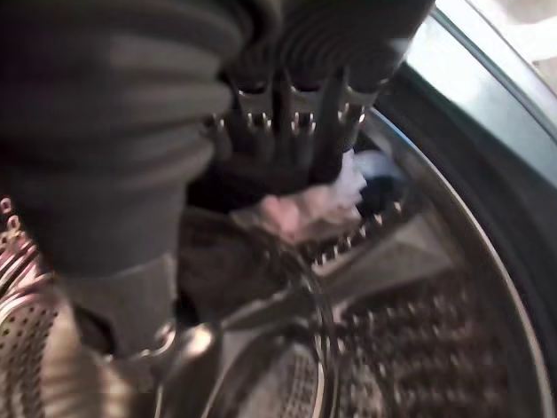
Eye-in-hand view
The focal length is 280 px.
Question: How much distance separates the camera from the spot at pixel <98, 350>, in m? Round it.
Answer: 0.11 metres.

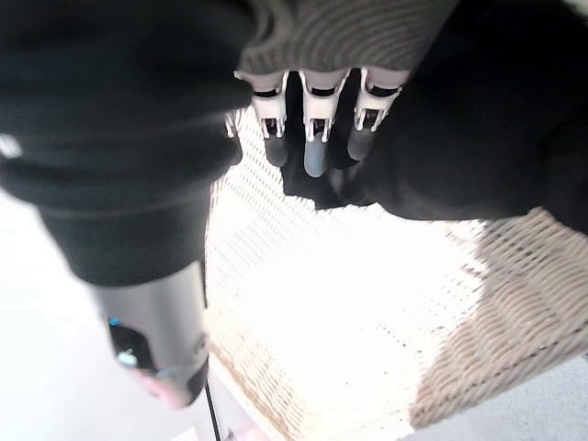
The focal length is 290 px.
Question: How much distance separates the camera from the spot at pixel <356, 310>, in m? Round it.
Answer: 0.28 metres.

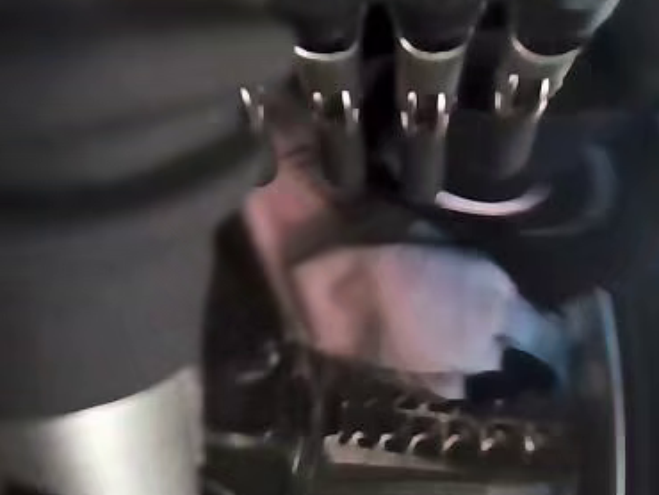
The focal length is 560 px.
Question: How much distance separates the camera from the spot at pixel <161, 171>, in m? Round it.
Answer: 0.06 metres.

